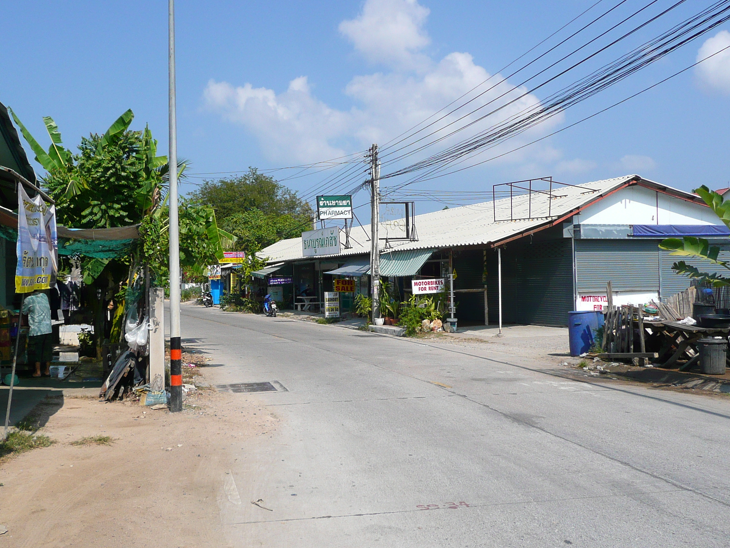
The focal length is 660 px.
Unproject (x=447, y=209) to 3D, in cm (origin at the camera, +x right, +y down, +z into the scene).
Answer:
(492, -391, 4068)

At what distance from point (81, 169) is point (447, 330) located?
50.3 ft

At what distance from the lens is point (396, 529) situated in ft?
17.2

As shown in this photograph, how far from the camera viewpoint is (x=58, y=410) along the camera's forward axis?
963 cm

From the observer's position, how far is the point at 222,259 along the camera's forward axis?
14350mm

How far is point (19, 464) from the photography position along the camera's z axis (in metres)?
6.84

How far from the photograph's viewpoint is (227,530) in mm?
5209

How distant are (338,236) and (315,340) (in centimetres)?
1251

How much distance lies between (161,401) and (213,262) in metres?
3.77

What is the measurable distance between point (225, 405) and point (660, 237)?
1957cm

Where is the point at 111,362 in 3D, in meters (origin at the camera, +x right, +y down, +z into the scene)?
(-4.77, 1.67, 12.19)

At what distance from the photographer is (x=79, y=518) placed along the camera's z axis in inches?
211

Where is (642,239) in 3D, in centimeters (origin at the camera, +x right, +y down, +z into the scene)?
(997, -124, 2485)

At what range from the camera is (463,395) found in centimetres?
1112

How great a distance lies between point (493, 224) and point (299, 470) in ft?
68.8

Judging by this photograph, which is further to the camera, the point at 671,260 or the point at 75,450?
the point at 671,260

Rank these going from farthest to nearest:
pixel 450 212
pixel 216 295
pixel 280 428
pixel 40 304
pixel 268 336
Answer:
1. pixel 216 295
2. pixel 450 212
3. pixel 268 336
4. pixel 40 304
5. pixel 280 428

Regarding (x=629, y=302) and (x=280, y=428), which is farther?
(x=629, y=302)

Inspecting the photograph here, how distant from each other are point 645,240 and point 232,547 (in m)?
23.1

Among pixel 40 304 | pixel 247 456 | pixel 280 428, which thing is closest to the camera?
pixel 247 456

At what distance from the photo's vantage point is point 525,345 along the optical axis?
64.6 feet

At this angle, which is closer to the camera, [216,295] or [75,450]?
[75,450]

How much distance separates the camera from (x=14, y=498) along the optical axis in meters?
5.80
